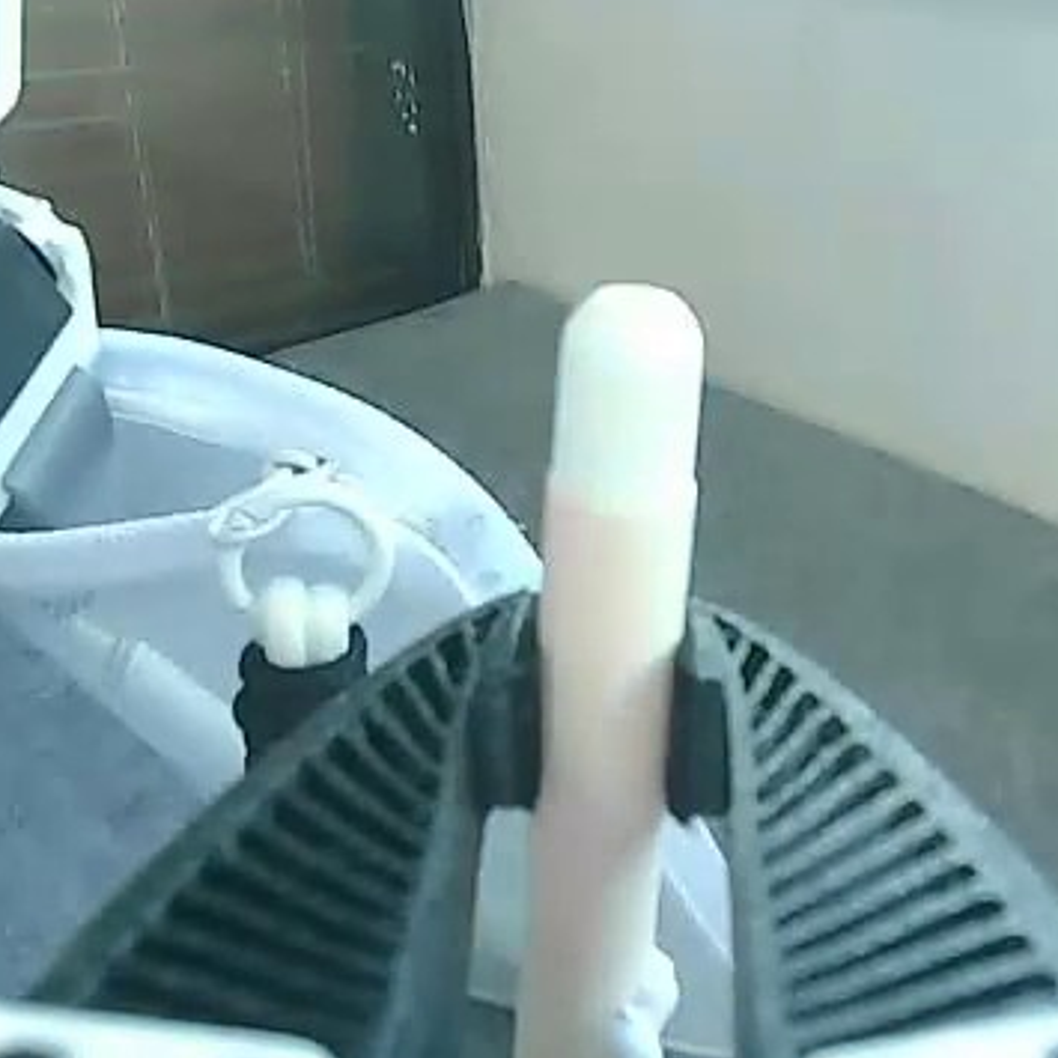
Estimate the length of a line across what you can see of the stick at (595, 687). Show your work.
Actual span: about 1.1 cm
Endpoints: (544, 685), (672, 691)
Span in pixels = sqrt((672 - 544)^2 + (691 - 685)^2) = 128 px
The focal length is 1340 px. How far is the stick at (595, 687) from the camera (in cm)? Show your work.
Depth = focal length * actual span / span in pixels = 1340 * 1.1 / 128 = 11.5 cm
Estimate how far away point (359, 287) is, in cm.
82.0
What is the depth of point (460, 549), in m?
0.194
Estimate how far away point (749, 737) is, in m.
0.106
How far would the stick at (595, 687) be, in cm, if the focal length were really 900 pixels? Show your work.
Depth = focal length * actual span / span in pixels = 900 * 1.1 / 128 = 7.7 cm
